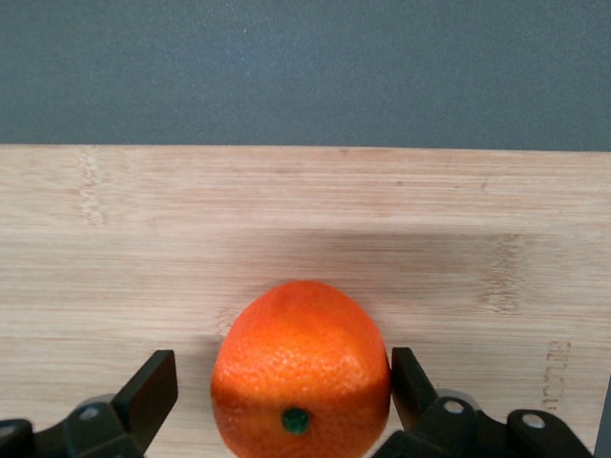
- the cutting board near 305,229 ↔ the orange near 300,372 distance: 0.063 m
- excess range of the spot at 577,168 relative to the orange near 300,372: 0.033 m
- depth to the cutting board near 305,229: 0.161 m
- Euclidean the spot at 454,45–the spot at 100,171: 0.162 m
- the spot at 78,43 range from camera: 0.160 m
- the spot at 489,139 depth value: 0.162 m
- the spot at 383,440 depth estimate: 0.178 m
